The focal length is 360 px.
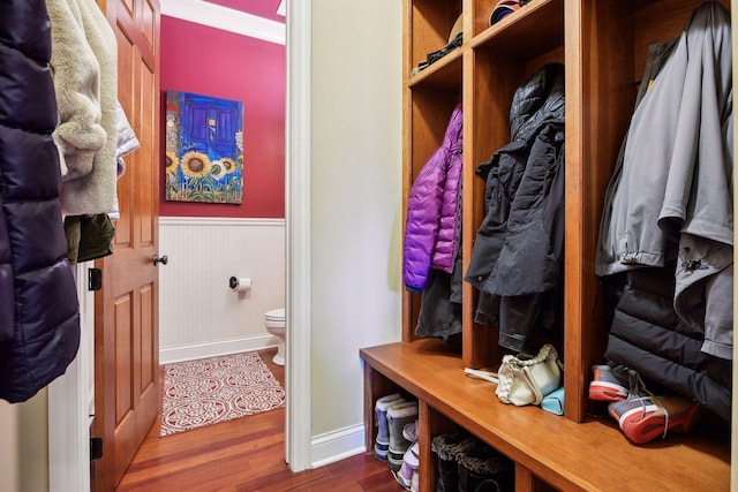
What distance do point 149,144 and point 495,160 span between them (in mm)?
1598

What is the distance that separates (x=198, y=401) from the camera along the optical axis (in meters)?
2.10

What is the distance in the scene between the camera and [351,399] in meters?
1.63

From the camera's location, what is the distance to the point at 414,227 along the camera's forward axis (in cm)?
156

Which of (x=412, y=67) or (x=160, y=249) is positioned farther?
(x=160, y=249)

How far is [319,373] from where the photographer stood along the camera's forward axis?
1562mm

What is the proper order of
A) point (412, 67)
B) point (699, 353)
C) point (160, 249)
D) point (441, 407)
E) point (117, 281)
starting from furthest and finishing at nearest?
point (160, 249), point (412, 67), point (117, 281), point (441, 407), point (699, 353)

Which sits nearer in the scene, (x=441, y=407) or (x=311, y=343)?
(x=441, y=407)

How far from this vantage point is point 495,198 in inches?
50.3

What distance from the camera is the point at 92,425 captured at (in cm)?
130

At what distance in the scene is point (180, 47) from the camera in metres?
2.80

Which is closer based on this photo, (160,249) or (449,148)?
(449,148)

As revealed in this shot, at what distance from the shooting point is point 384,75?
1.71 meters

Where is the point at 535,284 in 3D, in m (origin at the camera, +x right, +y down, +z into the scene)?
(0.50, 0.11, 1.07)

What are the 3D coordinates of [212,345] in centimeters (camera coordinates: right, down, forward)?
(-126, 80, 288)

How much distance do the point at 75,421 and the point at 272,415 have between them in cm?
102

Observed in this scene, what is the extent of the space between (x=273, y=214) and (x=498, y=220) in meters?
2.33

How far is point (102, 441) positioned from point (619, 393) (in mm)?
1677

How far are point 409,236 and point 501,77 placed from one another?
0.74 metres

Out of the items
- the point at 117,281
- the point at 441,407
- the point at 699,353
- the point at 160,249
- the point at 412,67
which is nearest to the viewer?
the point at 699,353

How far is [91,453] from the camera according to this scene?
1254 mm

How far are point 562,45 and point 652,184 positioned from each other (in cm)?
79

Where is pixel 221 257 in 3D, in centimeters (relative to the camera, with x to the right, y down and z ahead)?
(-120, 9, 294)
